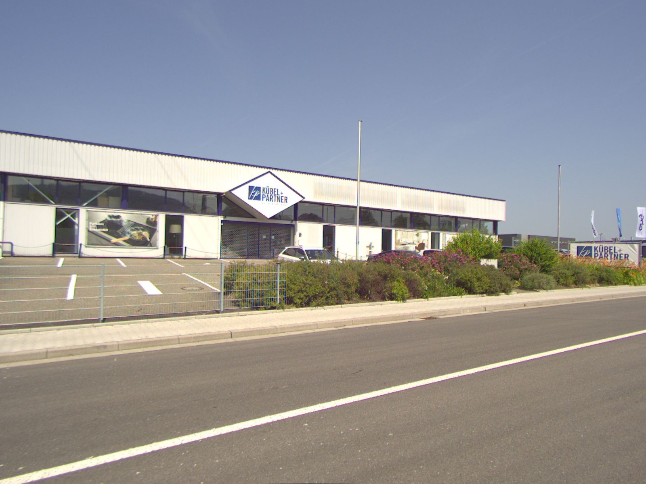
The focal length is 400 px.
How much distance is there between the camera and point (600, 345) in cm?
690

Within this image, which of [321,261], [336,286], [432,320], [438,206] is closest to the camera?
[432,320]

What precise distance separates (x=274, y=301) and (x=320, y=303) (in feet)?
4.35

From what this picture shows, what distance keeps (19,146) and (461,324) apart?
24.0 meters

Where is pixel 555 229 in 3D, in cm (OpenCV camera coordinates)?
(1258, -66, 2189)

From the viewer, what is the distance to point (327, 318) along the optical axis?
9100 mm

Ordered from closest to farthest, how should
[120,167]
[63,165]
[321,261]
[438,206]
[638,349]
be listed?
[638,349]
[321,261]
[63,165]
[120,167]
[438,206]

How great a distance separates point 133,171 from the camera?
2415cm

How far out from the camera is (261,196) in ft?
90.0

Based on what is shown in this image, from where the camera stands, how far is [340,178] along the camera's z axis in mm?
32140

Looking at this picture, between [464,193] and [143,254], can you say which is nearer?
[143,254]

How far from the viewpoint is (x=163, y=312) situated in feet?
29.6

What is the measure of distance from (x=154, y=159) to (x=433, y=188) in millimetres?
24716

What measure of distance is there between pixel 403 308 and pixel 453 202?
30.7 m

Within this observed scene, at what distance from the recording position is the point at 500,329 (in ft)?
26.9

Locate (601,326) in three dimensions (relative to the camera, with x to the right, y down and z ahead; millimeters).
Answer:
(5953, 1727, 8652)

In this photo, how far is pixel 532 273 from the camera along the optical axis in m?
16.7

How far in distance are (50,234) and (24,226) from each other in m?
1.24

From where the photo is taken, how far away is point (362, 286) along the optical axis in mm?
12103

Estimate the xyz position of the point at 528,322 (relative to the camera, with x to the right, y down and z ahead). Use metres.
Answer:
(4.70, 1.77, 9.24)

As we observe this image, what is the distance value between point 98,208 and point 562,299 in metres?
24.2

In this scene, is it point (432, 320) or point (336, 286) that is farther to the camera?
point (336, 286)

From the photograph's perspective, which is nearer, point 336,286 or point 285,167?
point 336,286
